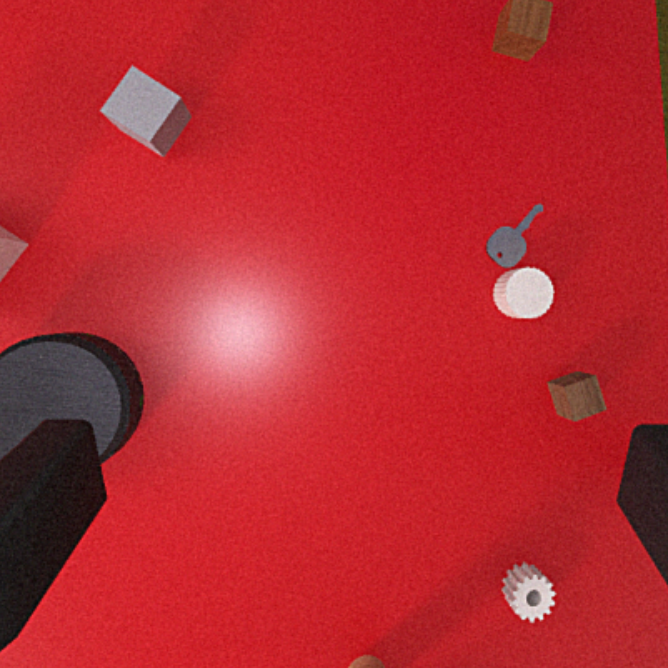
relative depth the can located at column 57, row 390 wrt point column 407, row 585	-0.06 m
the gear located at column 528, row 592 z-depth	0.35 m
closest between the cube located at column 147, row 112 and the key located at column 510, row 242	The cube
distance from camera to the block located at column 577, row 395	0.34 m
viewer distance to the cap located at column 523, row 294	0.34 m
